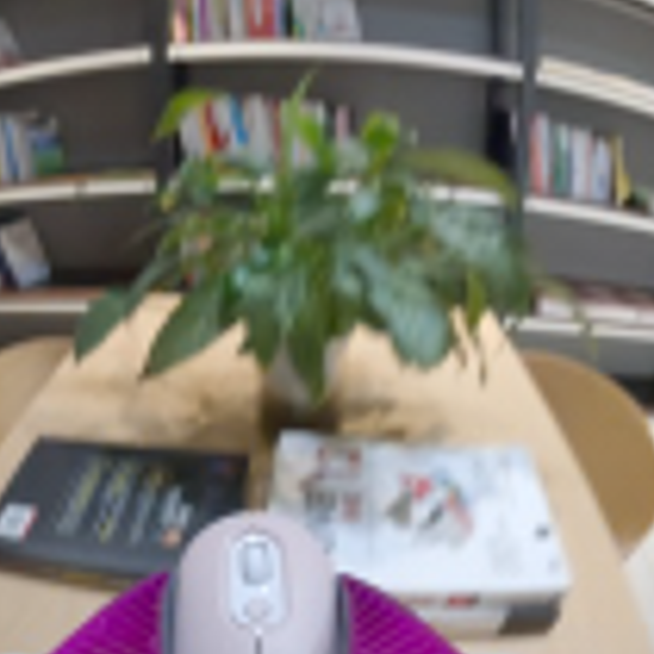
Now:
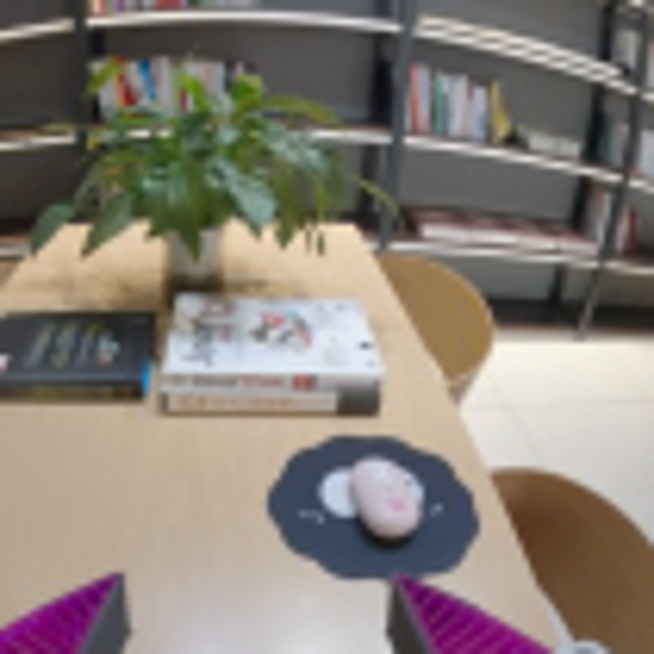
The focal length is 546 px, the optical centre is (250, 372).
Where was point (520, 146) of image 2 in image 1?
[640, 210]
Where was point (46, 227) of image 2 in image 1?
[99, 325]
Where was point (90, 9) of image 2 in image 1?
[172, 37]
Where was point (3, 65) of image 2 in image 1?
[75, 99]
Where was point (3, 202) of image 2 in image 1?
[74, 250]
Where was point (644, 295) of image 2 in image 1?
out of view
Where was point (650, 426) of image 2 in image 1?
out of view
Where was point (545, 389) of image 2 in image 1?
out of view
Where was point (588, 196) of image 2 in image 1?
out of view
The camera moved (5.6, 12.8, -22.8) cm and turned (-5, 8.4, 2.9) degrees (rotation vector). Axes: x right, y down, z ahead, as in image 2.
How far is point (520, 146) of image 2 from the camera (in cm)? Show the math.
In image 1: (640, 210)
Lens distortion: too large to triangulate
Depth by eye ~ 195.6 cm
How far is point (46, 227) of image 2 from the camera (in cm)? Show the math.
In image 1: (99, 325)
Lens distortion: too large to triangulate
Depth by eye ~ 74.1 cm
